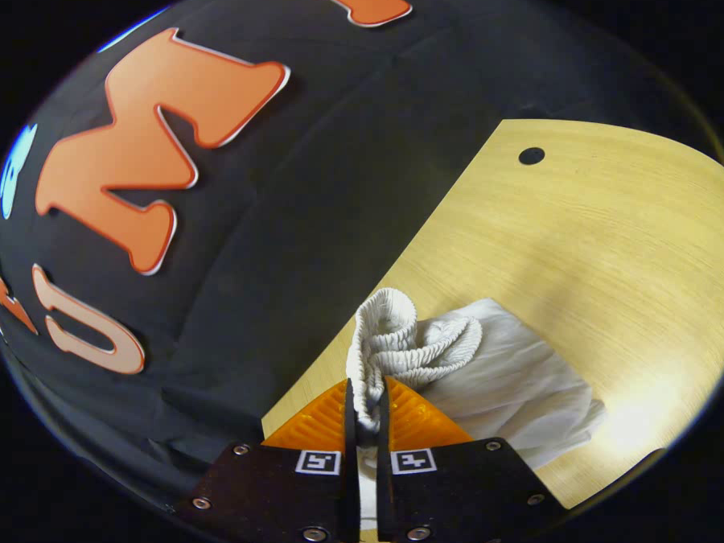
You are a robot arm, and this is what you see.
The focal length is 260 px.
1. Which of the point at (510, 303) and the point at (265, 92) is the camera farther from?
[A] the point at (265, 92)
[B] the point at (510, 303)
A
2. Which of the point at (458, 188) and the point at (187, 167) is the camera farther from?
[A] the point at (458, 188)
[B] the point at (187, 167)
A
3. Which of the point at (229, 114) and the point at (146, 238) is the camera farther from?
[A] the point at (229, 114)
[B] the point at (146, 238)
B
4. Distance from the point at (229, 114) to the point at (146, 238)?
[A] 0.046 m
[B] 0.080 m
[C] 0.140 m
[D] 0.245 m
D
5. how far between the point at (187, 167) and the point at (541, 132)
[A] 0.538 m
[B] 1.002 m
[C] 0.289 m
A
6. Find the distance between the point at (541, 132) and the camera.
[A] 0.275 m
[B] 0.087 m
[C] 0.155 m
A
